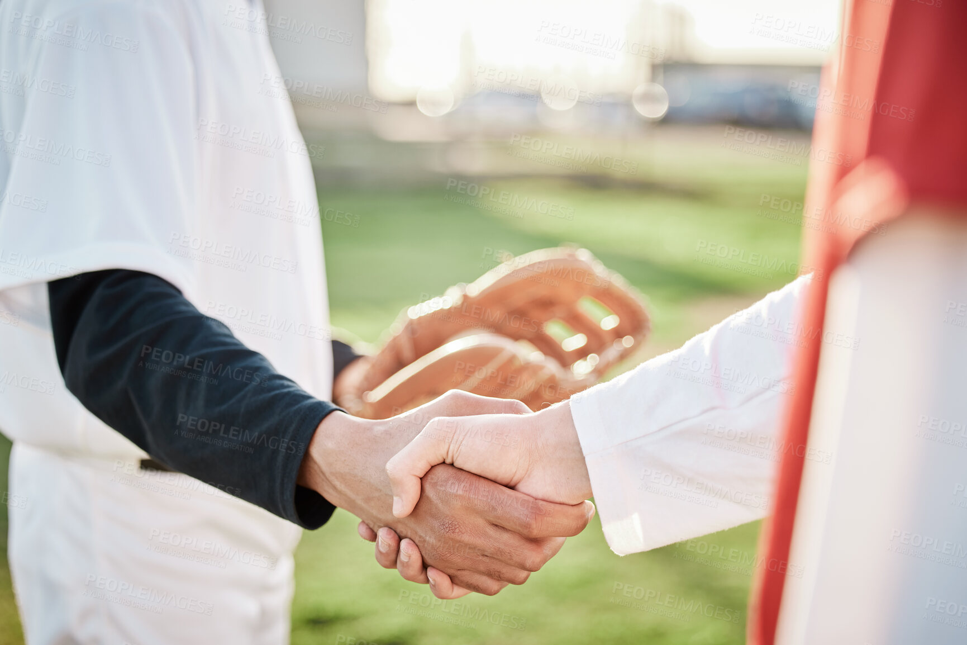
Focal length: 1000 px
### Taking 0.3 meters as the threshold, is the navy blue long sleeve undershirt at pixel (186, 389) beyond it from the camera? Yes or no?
yes

